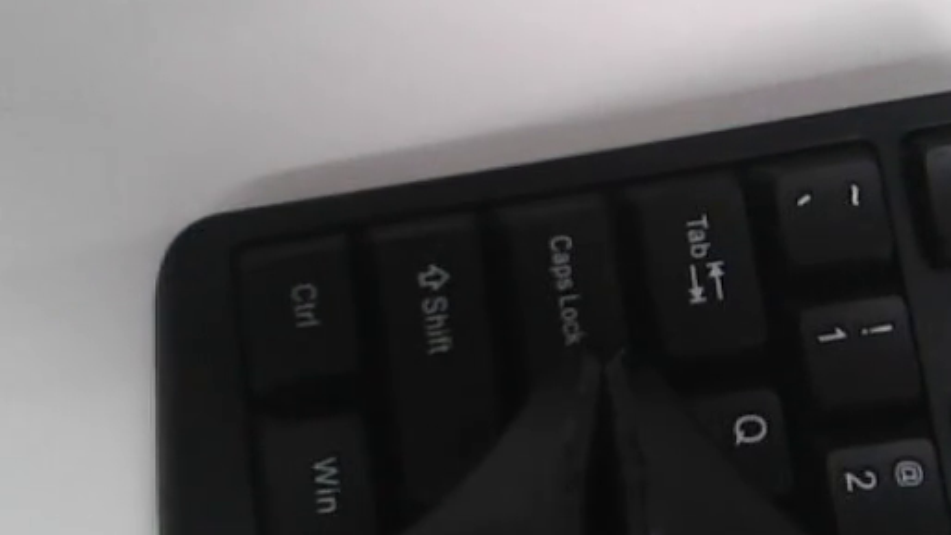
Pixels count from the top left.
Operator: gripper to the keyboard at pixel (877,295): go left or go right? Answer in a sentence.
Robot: The lateral correction needed for the keyboard at pixel (877,295) is to the right.
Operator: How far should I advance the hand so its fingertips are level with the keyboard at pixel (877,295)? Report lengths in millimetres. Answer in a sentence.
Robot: The forward distance from the fingertips along the tool axis to the keyboard at pixel (877,295) is 15 millimetres.
